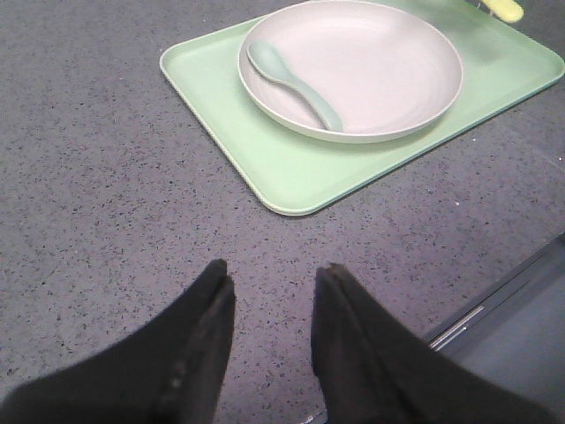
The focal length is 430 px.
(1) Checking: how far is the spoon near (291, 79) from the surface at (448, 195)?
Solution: The 3D distance between the spoon near (291, 79) and the surface at (448, 195) comes to 18.8 centimetres.
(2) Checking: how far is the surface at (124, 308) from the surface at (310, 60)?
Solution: The 3D distance between the surface at (124, 308) and the surface at (310, 60) comes to 31.7 centimetres.
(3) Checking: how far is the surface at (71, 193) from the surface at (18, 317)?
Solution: The 3D distance between the surface at (71, 193) and the surface at (18, 317) comes to 10.8 centimetres.
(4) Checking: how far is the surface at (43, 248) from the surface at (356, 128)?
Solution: The 3D distance between the surface at (43, 248) and the surface at (356, 128) comes to 28.2 centimetres.
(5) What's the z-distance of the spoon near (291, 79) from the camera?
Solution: The spoon near (291, 79) lies at roughly 43.5 centimetres from the camera.
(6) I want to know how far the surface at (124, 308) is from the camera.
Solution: The distance between the lens and the surface at (124, 308) is 30.3 centimetres.
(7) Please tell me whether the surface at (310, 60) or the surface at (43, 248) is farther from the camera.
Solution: Given the surface at (310, 60) and the surface at (43, 248), the farther one from the lens is the surface at (310, 60).
